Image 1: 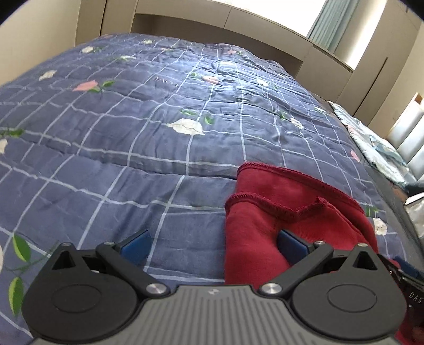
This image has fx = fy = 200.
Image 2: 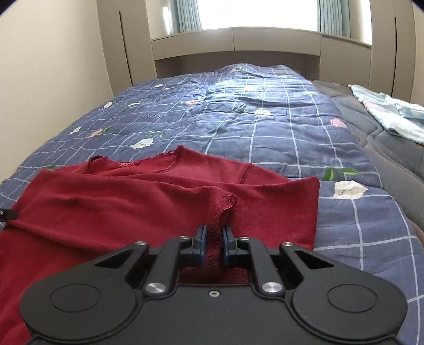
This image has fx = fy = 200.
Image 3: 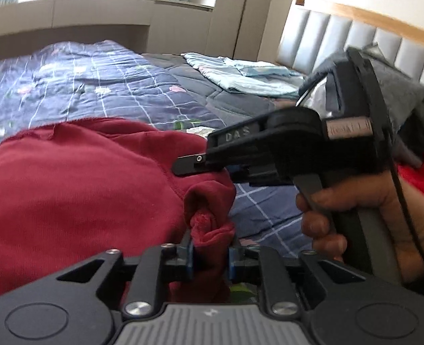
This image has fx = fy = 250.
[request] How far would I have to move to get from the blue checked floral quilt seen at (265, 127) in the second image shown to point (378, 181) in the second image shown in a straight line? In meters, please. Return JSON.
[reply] {"value_m": 0.214}
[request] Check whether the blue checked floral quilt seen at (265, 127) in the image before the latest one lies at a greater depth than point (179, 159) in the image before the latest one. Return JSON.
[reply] {"value": true}
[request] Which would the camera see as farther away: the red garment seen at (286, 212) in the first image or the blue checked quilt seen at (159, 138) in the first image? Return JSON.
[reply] {"value": "blue checked quilt"}
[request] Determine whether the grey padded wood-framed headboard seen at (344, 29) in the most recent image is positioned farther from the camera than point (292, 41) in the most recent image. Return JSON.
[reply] {"value": false}
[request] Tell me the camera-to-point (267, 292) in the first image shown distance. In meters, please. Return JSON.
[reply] {"value_m": 0.058}
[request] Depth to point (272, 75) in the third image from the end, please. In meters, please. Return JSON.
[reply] {"value_m": 0.650}
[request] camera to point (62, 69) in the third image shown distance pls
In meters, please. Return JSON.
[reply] {"value_m": 0.629}
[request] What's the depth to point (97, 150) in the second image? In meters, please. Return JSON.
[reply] {"value_m": 0.380}
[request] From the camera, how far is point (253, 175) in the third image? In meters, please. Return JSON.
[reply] {"value_m": 0.216}
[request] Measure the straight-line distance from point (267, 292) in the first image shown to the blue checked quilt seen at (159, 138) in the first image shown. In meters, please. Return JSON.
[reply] {"value_m": 0.214}
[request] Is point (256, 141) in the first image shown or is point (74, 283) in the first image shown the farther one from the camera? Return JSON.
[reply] {"value": "point (256, 141) in the first image shown"}
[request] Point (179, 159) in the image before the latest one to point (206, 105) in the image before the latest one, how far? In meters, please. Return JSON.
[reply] {"value_m": 0.247}
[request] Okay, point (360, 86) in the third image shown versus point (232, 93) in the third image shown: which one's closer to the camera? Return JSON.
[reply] {"value": "point (360, 86) in the third image shown"}
